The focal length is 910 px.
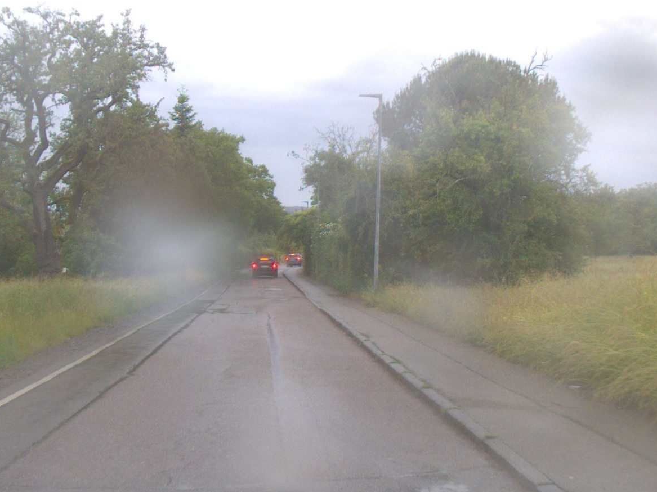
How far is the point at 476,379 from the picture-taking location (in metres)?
11.2

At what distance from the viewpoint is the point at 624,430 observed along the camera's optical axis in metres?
7.81

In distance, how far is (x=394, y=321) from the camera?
20.7m

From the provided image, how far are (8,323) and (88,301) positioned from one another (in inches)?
336

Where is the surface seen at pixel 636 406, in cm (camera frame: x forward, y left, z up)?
(902, -301, -150)

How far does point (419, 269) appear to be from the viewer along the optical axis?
3620 cm

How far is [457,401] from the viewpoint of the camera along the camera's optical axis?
9575 mm

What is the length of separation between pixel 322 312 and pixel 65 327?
29.8ft

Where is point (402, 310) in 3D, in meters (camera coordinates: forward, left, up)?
(23.90, -1.93, -1.60)

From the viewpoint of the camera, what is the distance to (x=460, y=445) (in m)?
7.80

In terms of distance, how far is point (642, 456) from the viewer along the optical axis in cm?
678

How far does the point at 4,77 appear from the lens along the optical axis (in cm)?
3387

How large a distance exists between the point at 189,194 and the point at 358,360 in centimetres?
3782

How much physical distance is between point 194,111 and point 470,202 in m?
37.5

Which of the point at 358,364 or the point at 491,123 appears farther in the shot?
the point at 491,123

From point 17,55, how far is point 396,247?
16.1m

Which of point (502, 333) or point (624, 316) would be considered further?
point (502, 333)

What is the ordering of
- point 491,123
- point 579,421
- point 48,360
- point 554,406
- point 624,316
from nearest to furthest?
1. point 579,421
2. point 554,406
3. point 624,316
4. point 48,360
5. point 491,123

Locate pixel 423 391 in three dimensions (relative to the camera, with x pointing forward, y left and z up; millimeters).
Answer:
(10679, -1111, -1620)

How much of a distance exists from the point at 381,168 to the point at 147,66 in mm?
9404

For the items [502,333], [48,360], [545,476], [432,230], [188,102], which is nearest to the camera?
[545,476]

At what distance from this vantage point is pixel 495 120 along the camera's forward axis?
1056 inches

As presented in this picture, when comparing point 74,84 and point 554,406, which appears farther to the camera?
point 74,84
